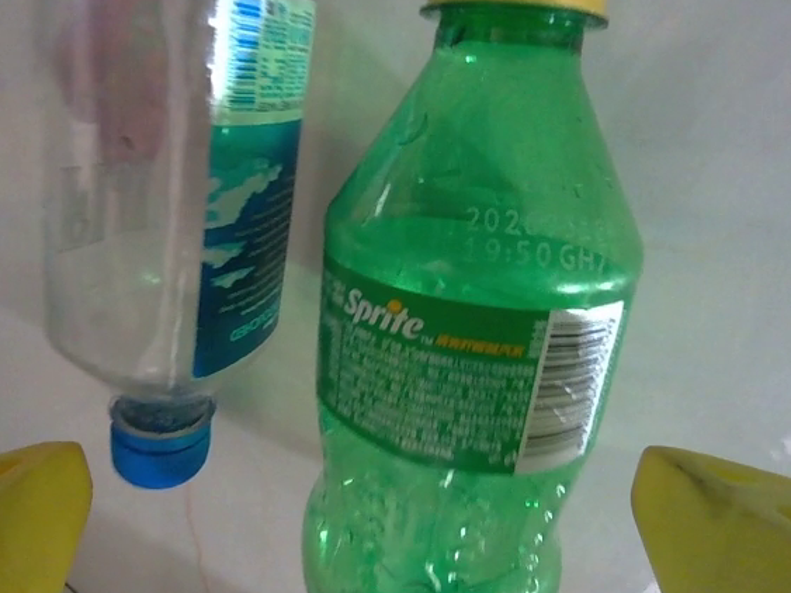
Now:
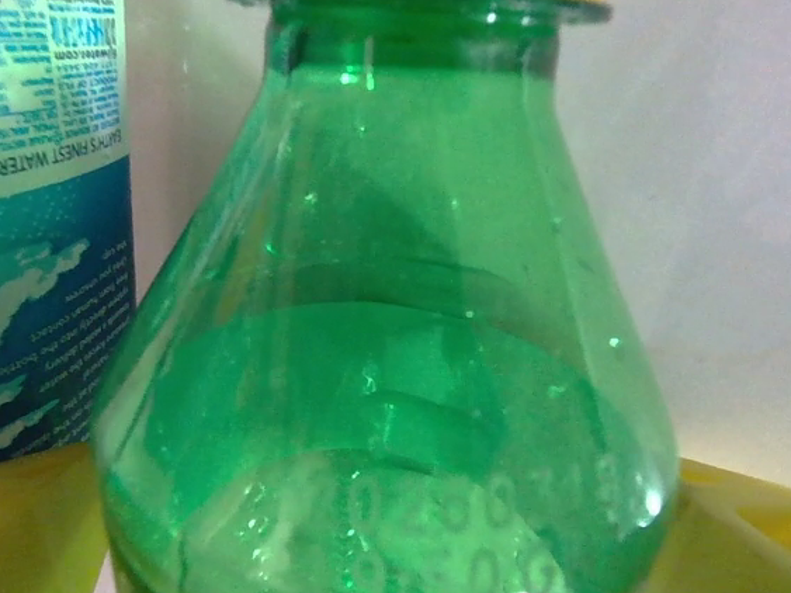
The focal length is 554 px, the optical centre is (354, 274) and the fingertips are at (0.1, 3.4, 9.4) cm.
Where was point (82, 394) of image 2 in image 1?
[265, 269]
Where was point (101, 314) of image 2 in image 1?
[279, 219]
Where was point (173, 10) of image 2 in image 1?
[337, 28]
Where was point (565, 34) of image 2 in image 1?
[585, 32]
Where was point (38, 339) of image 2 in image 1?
[254, 220]
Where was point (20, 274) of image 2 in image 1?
[255, 174]
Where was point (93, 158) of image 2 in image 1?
[292, 113]
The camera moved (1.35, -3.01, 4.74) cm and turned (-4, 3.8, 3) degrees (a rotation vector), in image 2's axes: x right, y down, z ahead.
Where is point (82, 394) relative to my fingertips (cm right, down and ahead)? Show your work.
Match in image 1: (265, 269)
Lens distortion: small
Corrected for the turn = (265, 269) rotated by (4, -3.8, -3) degrees = (225, 236)
Shift in y = 236 - 394 = -158 px
Pixels from centre = 236 - 274 = -38 px
Depth = (focal length · move down - pixels from centre · move ahead) / shift = (554 · (-3.01) - (-38) · 4.74) / (-158) = (-1667.54 - (-180.12)) / (-158) = -1487.42 / (-158) = 9.4 cm
Right of the camera = (x - centre x) · depth / focal length = (82 - 354) · 9.4 / 554 = -4.6 cm
Down from the camera = (y - centre y) · depth / focal length = (394 - 274) · 9.4 / 554 = 2.0 cm
From the fingertips = (right, down, depth) - fingertips = (-4.6, 2.0, 9.4) - (0.1, 3.4, 9.4) = (-4.7, -1.4, 0.0) cm
Between the fingers? maybe
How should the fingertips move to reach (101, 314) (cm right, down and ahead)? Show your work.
Match in image 1: (279, 219)
Lens distortion: small
Corrected for the turn = (279, 219) rotated by (4, -3.8, -3) degrees = (236, 184)
Shift in x = 236 - 101 = 135 px
Pixels from centre = 236 - 354 = -118 px
Depth = (focal length · move right - pixels from centre · move ahead) / shift = (554 · 1.35 - (-118) · 4.74) / 135 = (747.9 - (-559.32)) / 135 = 1307.22 / 135 = 9.7 cm
Right of the camera = (x - centre x) · depth / focal length = (101 - 354) · 9.7 / 554 = -4.4 cm
Down from the camera = (y - centre y) · depth / focal length = (314 - 274) · 9.7 / 554 = 0.7 cm
From the fingertips = (right, down, depth) - fingertips = (-4.4, 0.7, 9.7) - (0.1, 3.4, 9.4) = (-4.5, -2.7, 0.3) cm
Between the fingers? no
